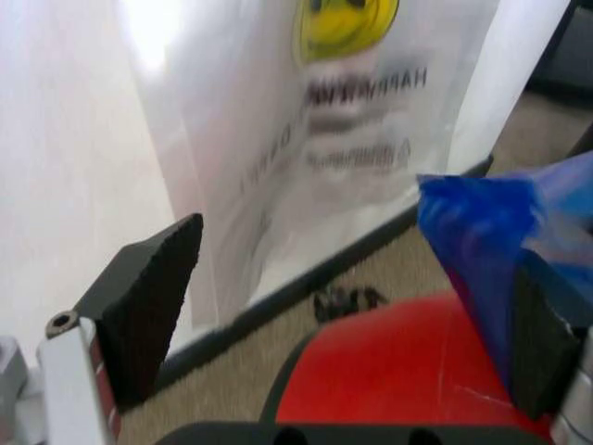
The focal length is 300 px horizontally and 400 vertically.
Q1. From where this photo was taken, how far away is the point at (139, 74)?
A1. approximately 134mm

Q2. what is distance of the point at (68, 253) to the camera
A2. approximately 243mm

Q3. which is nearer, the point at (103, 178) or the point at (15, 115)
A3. the point at (15, 115)

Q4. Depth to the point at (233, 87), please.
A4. approximately 165mm

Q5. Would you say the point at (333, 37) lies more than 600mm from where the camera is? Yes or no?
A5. no

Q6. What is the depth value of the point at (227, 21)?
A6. approximately 147mm

